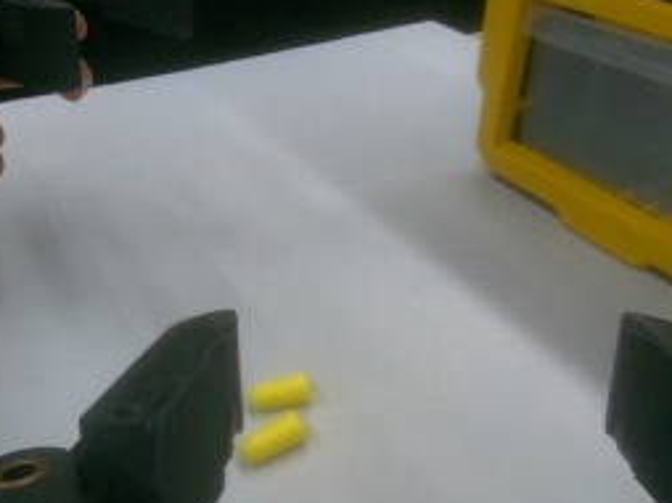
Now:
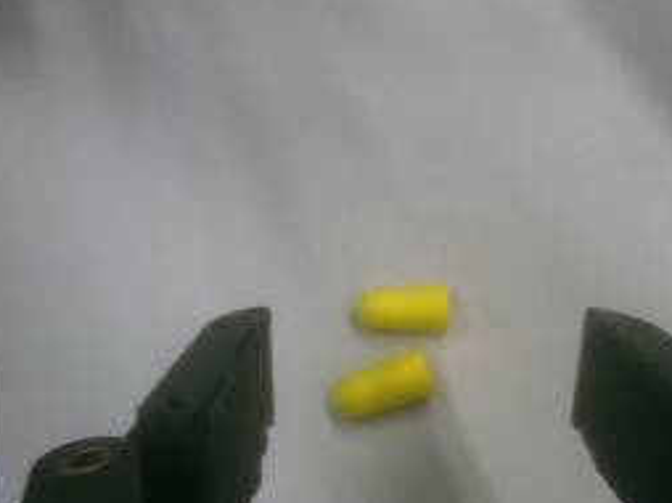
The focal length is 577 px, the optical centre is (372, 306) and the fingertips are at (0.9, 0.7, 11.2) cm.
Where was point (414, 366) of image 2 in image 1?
[291, 423]
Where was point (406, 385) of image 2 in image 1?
[288, 435]
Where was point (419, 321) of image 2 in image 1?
[290, 397]
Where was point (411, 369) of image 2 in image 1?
[290, 424]
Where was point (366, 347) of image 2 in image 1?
[258, 424]
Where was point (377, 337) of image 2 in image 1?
[261, 415]
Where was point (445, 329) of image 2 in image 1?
[309, 401]
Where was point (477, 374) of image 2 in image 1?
[339, 427]
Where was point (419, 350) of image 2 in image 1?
[293, 413]
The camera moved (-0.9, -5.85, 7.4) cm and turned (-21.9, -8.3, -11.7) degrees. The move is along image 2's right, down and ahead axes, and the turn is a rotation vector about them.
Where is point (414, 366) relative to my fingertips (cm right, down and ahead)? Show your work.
Same point in image 1: (291, 423)
Lens distortion: small
With the camera's turn undone = (291, 423) rotated by (21.9, 8.3, 11.7) degrees = (376, 191)
Parallax in y = 191 - 366 = -175 px
Pixels from centre = 191 - 306 = -115 px
Depth = (focal length * move down - pixels from centre * move ahead) / parallax = (577 * (-5.85) - (-115) * 7.4) / (-175) = (-3375.45 - (-851)) / (-175) = -2524.45 / (-175) = 14.4 cm
Right of the camera = (x - centre x) * depth / focal length = (414 - 372) * 14.4 / 577 = 1.0 cm
Down from the camera = (y - centre y) * depth / focal length = (366 - 306) * 14.4 / 577 = 1.5 cm
Offset = (right, down, depth) - fingertips = (1.0, 1.5, 14.4) - (0.9, 0.7, 11.2) = (0.1, 0.8, 3.2) cm
Between the fingers? no
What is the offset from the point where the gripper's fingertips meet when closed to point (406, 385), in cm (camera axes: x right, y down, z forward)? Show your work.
Same point in image 1: (288, 435)
Lens distortion: small
With the camera's turn undone = (288, 435) rotated by (21.9, 8.3, 11.7) degrees = (372, 202)
Parallax in y = 202 - 385 = -183 px
Pixels from centre = 202 - 306 = -104 px
Depth = (focal length * move down - pixels from centre * move ahead) / parallax = (577 * (-5.85) - (-104) * 7.4) / (-183) = (-3375.45 - (-769.6)) / (-183) = -2605.85 / (-183) = 14.2 cm
Right of the camera = (x - centre x) * depth / focal length = (406 - 372) * 14.2 / 577 = 0.8 cm
Down from the camera = (y - centre y) * depth / focal length = (385 - 306) * 14.2 / 577 = 1.9 cm
Offset = (right, down, depth) - fingertips = (0.8, 1.9, 14.2) - (0.9, 0.7, 11.2) = (-0.1, 1.2, 3.0) cm
Between the fingers? no
